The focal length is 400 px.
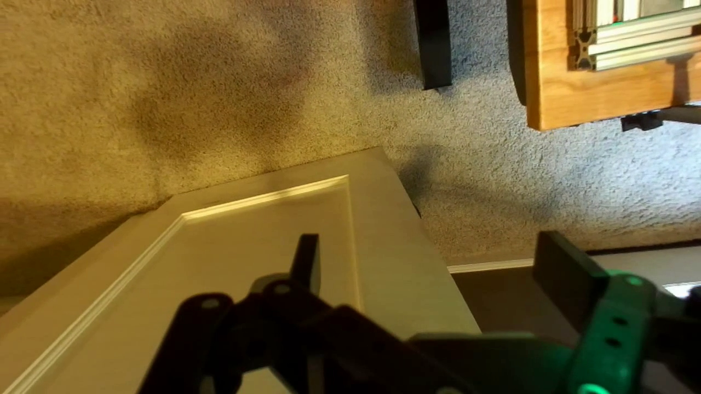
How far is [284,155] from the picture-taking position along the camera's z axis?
1.134m

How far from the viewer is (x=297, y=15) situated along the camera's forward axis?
3.327 feet

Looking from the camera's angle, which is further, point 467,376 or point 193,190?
point 193,190

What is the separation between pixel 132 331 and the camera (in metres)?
0.525

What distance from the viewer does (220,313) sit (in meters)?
0.104

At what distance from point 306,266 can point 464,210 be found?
1.124 metres

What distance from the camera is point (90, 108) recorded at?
1.081 metres

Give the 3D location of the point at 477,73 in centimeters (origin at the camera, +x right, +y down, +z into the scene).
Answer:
(33.2, -33.9, 107.1)

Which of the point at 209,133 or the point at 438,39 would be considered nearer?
the point at 438,39

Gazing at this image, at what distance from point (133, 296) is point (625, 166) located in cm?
126.8

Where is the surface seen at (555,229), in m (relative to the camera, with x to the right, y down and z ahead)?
(0.611, 0.088, 1.217)

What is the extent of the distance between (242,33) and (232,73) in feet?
0.345

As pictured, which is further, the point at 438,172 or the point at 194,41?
the point at 438,172

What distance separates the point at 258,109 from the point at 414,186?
19.30 inches

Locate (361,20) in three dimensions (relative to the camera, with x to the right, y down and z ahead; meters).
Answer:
(0.021, -0.457, 1.021)

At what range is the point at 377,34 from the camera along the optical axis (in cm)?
103.3

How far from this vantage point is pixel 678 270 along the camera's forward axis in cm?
108.5

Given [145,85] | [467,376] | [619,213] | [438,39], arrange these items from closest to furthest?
[467,376]
[438,39]
[145,85]
[619,213]

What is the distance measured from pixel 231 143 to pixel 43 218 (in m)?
0.627

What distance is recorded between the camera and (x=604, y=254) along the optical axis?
4.027 feet

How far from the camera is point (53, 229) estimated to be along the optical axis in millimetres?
1211

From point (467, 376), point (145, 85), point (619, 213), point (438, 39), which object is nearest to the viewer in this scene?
point (467, 376)

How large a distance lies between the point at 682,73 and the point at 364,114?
30.44 inches
